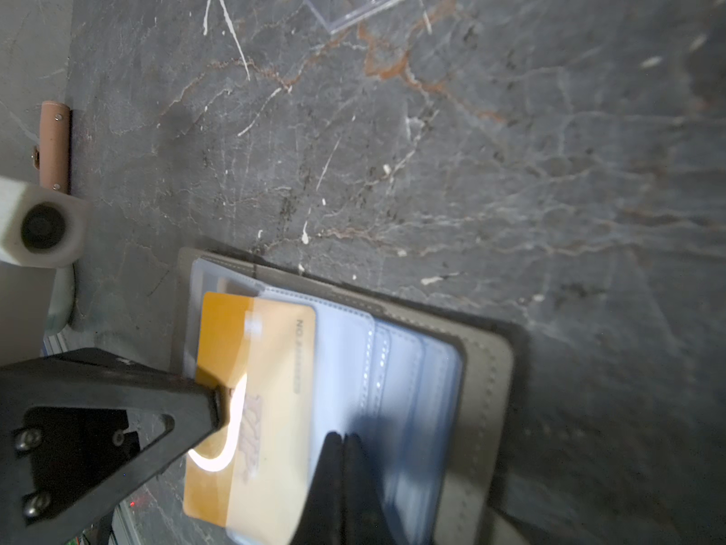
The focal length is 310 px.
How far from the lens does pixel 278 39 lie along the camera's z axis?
0.416 ft

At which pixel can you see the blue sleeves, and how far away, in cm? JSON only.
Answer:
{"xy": [398, 378], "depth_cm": 9.1}

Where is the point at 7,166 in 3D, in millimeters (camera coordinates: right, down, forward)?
(-490, -136, 392)

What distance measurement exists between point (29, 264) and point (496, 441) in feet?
0.59

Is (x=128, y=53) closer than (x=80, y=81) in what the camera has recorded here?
Yes

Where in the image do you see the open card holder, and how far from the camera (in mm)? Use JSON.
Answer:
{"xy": [487, 378], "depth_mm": 80}

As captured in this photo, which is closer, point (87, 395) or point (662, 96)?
point (662, 96)

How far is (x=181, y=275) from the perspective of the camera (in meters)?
0.17

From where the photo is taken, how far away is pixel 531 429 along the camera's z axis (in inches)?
2.93

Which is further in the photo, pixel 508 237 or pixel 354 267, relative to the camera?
pixel 354 267

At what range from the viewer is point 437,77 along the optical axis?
8.8 centimetres

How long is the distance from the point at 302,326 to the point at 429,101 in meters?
0.08

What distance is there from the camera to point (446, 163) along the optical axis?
0.284 ft

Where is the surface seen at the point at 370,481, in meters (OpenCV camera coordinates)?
(0.001, 0.046, 0.072)

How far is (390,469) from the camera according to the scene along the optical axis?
0.298 ft

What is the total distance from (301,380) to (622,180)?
10.4 cm

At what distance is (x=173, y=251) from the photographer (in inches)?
7.11

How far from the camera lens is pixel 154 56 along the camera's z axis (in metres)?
0.20

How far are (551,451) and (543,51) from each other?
3.40 inches
